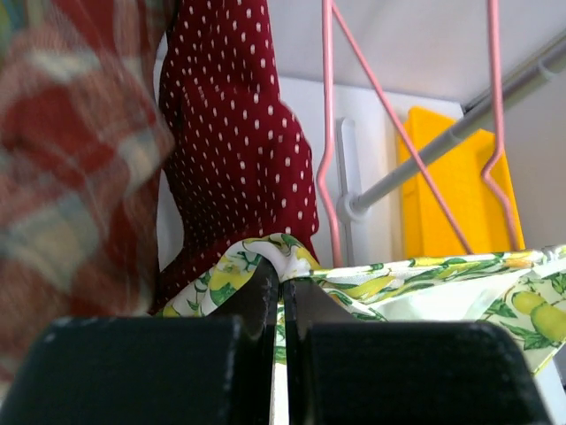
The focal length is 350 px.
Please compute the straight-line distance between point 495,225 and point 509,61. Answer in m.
around 0.359 meters

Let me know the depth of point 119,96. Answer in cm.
around 19.4 centimeters

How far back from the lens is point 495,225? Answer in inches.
around 28.0 inches

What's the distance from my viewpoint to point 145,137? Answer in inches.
around 8.8 inches

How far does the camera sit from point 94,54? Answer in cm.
around 18.6 centimeters

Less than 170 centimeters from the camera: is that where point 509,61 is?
yes

